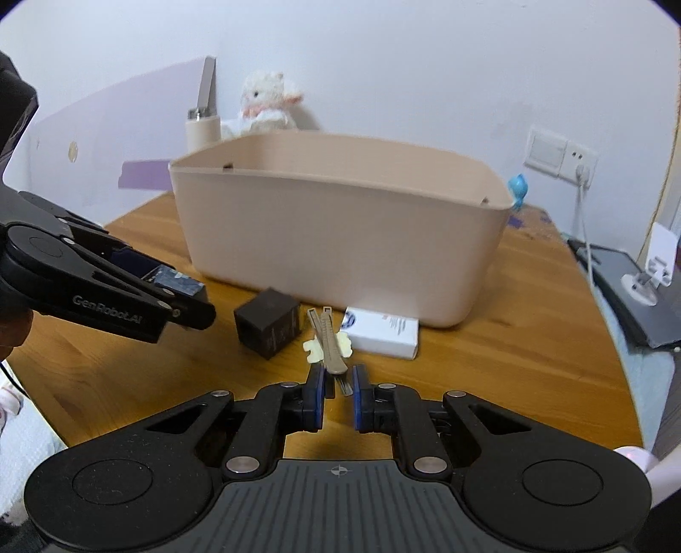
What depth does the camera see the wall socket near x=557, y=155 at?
Around 0.506 metres.

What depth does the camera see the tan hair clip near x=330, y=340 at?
Around 0.147 metres.

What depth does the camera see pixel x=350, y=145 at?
Around 0.356 metres.

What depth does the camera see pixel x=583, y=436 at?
Around 0.171 metres.

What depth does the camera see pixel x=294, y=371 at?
Around 0.219 metres.

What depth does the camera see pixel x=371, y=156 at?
Around 0.356 metres.

